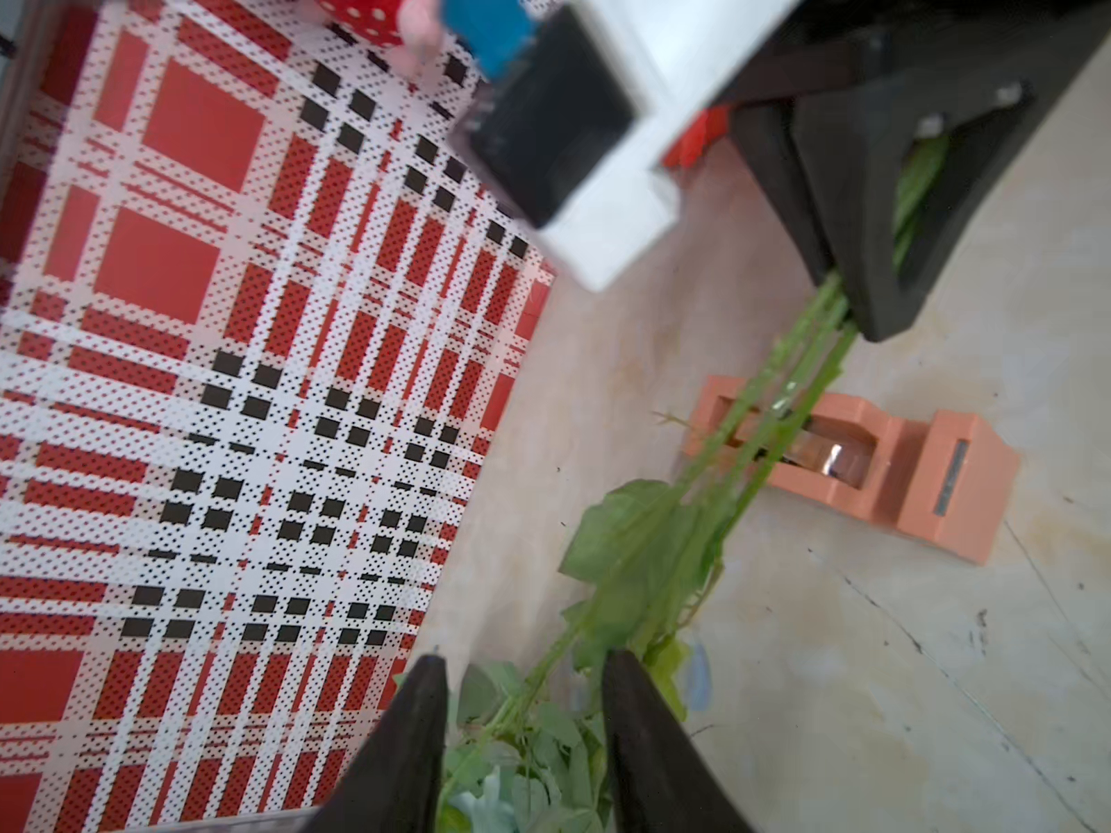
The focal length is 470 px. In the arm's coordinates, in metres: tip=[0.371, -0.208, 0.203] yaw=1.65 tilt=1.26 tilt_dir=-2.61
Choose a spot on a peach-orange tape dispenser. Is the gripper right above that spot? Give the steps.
Peach-orange tape dispenser: pixel (849, 441)
Going straight down, the gripper lands at: (905, 698)
Error right in the picture: about 0.027 m (as if seen from straight overhead; perspective puts the point's pixel left of the landing spot)
Error up in the picture: about 0.089 m
Picture right, in the arm's axes = (cos(yaw), sin(yaw)) = (cos(1.65), sin(1.65)) = (-0.079, 0.997)
Picture up, in the arm's axes = (-sin(yaw), cos(yaw)) = (-0.997, -0.079)
Move = error right * picture right + error up * picture up = 0.027 * (-0.079, 0.997) + 0.089 * (-0.997, -0.079) = (-0.091, 0.020) m
Goal = tip + move = (0.371, -0.208) + (-0.091, 0.020) = (0.280, -0.188) m
Distance to move = sqrt((-0.091)^2 + 0.020^2) = 0.093 m
Lined up (within 0.02 m)? 0.093 >= 0.02, so no
